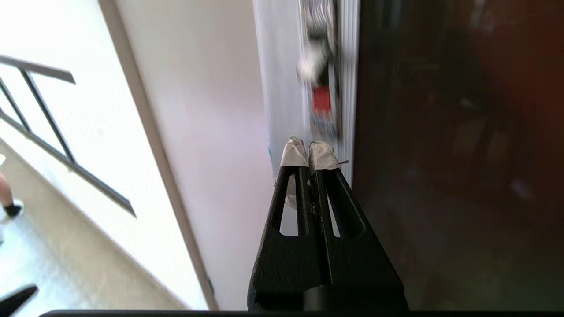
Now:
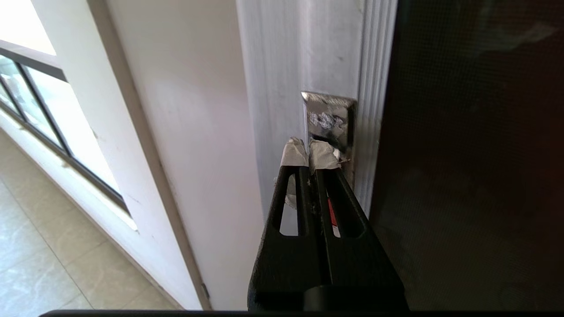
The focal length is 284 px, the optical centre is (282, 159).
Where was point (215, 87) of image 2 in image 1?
[218, 68]
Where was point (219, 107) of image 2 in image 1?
[222, 87]
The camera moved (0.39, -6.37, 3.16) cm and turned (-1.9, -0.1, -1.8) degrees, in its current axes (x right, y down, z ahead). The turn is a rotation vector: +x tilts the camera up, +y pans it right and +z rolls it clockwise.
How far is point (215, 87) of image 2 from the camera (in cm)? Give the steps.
Match in image 1: (218, 68)
Lens distortion: small
With the camera's turn undone = (218, 68) rotated by (1.9, 0.1, 1.8) degrees = (221, 56)
Shift in y = 56 − 87 = -31 px
Pixels from centre = 56 − 159 = -103 px
Depth = (focal length × move down − pixels from centre × move ahead) / shift = (284 × (-6.37) − (-103) × 3.16) / (-31) = (-1809.08 − (-325.48)) / (-31) = -1483.6 / (-31) = 47.9 cm
